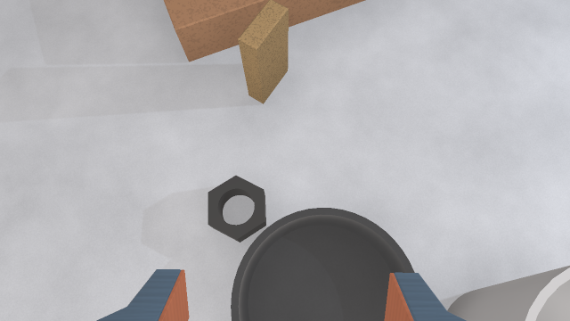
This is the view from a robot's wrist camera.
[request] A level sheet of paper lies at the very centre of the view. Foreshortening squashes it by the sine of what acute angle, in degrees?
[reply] 72 deg
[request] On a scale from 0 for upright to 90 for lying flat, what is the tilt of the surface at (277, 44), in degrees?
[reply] 0 deg
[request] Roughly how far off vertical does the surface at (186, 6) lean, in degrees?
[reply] 90 deg
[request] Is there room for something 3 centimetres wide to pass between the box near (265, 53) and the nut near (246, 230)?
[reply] Yep
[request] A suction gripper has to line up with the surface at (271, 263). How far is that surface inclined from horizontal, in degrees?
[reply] 0 deg
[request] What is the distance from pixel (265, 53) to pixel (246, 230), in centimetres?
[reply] 10 centimetres
